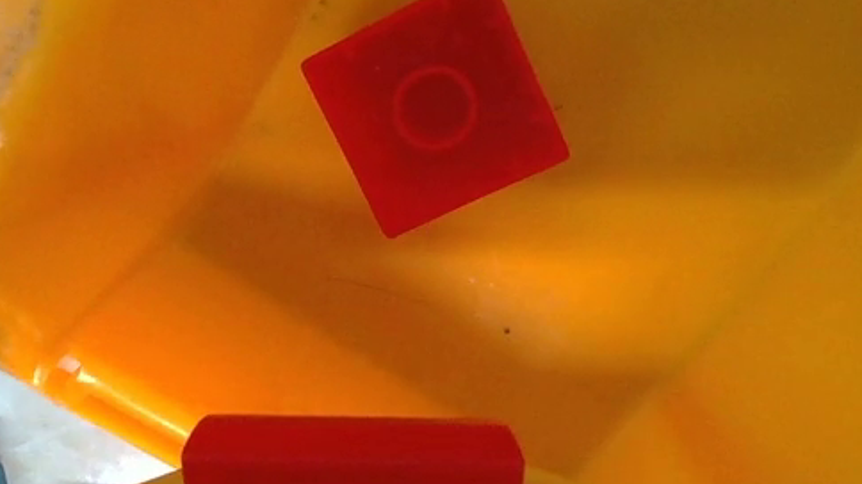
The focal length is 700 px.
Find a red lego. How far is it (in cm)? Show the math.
Location: (433, 102)
Edges: (344, 151), (528, 61)
Apparent size = √((528 − 344)² + (151 − 61)²) = 205 px
Actual size ≈ 3.2 cm
Depth = focal length × actual size ÷ apparent size = 700 × 3.2 ÷ 205 = 10.9 cm
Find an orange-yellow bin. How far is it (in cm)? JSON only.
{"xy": [679, 305], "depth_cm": 13.4}
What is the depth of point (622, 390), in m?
0.140
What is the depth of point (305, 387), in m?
0.131
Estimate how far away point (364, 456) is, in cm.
6.4
